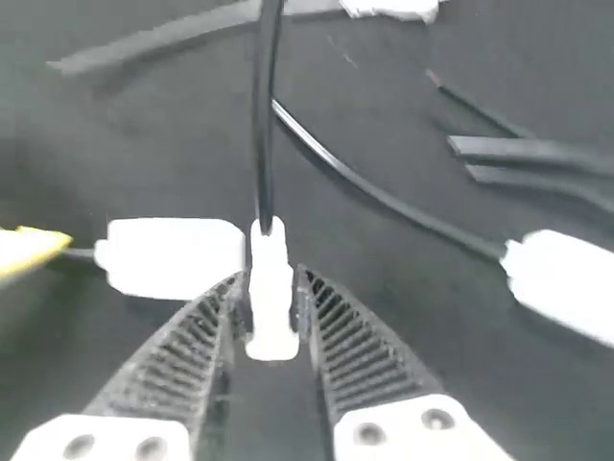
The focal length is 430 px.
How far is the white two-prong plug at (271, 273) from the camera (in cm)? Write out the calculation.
True size ≈ 4.1 cm
Edges: (271, 225), (271, 360)
Size in the image = 360 − 225 = 135 px
Depth = focal length × true size / size in the image = 430 × 4.1 / 135 = 13.1 cm
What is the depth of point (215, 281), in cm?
17.3
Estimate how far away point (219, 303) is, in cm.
11.3
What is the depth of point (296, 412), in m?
0.186
